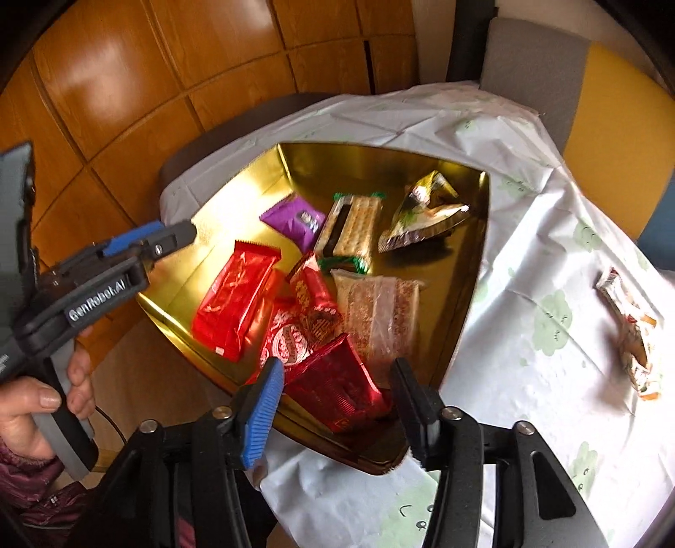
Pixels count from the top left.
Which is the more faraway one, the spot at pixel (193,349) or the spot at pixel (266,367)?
the spot at pixel (193,349)

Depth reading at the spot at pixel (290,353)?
0.176 m

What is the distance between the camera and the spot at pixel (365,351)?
0.164 m

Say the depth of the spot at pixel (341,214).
0.248 m

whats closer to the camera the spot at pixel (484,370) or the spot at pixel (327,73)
the spot at pixel (484,370)

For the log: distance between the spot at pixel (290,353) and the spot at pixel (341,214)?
0.144 m

